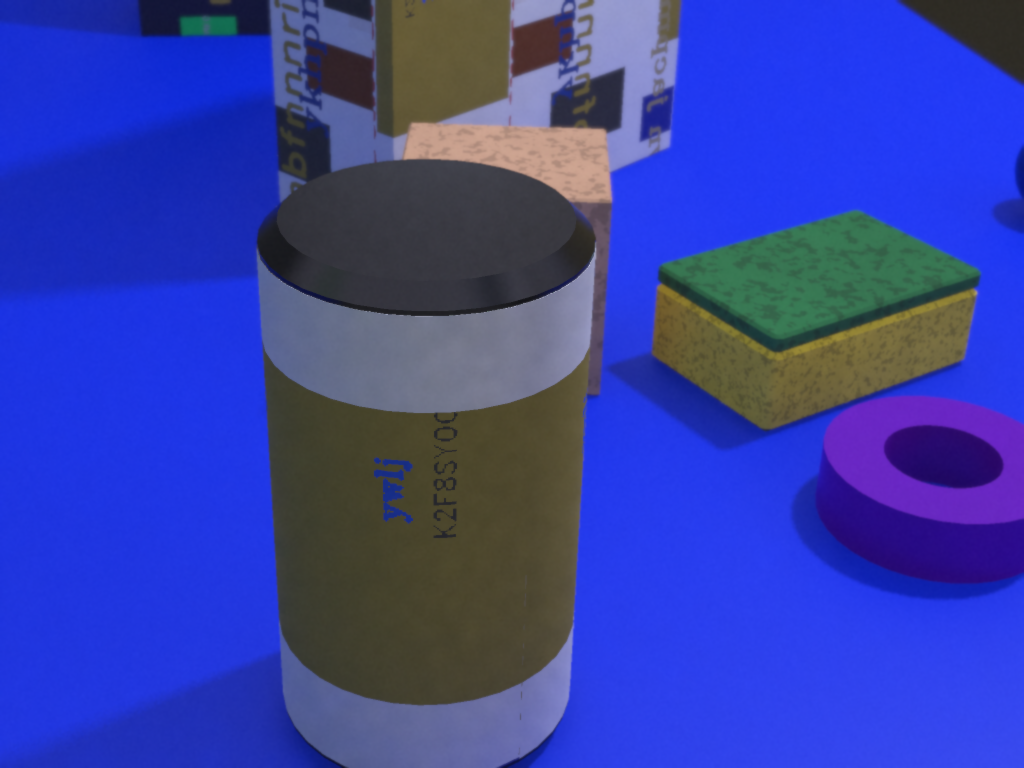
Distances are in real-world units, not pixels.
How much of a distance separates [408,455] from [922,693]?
15.2 centimetres

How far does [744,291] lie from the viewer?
1.560 ft

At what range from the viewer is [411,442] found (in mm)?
289

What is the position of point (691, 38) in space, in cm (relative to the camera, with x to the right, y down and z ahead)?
(9.3, -17.9, 80.5)

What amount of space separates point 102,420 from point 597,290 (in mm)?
153

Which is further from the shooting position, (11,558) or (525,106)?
(525,106)

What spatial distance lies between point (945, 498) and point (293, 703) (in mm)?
178

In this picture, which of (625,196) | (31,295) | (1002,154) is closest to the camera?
(31,295)

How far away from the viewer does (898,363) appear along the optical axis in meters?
0.489

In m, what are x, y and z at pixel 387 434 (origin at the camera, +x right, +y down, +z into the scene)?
(-0.023, 0.009, 0.289)

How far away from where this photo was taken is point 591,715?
359 mm

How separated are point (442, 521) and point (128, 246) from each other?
309 millimetres

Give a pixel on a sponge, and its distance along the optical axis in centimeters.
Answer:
(812, 316), 46.2 centimeters

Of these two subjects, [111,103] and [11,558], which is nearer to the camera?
[11,558]

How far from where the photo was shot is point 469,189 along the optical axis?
313mm

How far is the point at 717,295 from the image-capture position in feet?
1.551

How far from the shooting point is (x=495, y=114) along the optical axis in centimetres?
57.4

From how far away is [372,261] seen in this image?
283 millimetres
